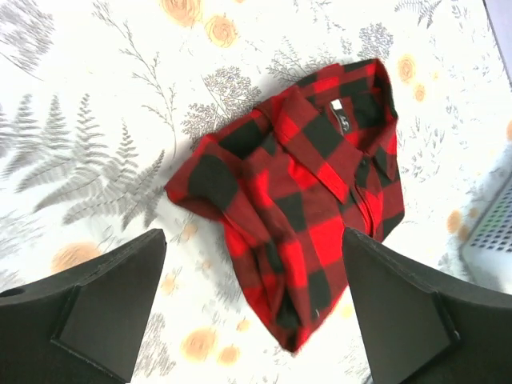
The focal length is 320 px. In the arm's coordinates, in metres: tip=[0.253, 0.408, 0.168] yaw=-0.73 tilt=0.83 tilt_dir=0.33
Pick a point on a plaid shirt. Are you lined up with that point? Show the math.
Plaid shirt: pixel (285, 178)
Going straight down, the gripper lands at: (189, 199)
Offset right in the image ≈ 0.079 m
Offset up in the image ≈ 0.014 m
Image right, in the arm's axes = (cos(yaw), sin(yaw)) = (cos(-0.73), sin(-0.73)) = (0.745, -0.667)
Image up, in the arm's axes = (-sin(yaw), cos(yaw)) = (0.667, 0.745)
Move = offset right · image right + offset up · image up = 0.079 · (0.745, -0.667) + 0.014 · (0.667, 0.745) = (0.068, -0.042) m
New position = tip + move = (0.253, 0.408) + (0.068, -0.042) = (0.321, 0.366) m
Length of the move = √(0.068² + (-0.042)²) = 0.080 m
Lined up (within 0.02 m)? 0.080 ≥ 0.02, so no
